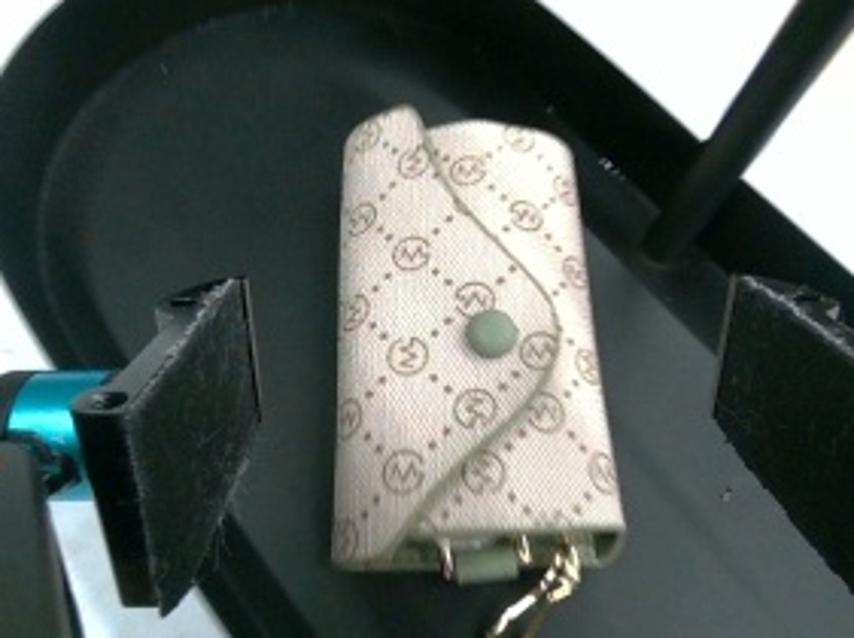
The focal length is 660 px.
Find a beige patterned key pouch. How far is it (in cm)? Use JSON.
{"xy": [475, 484], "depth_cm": 12.8}
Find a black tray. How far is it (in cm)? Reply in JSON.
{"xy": [180, 101], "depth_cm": 19.6}
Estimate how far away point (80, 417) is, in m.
0.07
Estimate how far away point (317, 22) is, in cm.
21.0
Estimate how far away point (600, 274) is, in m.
0.18
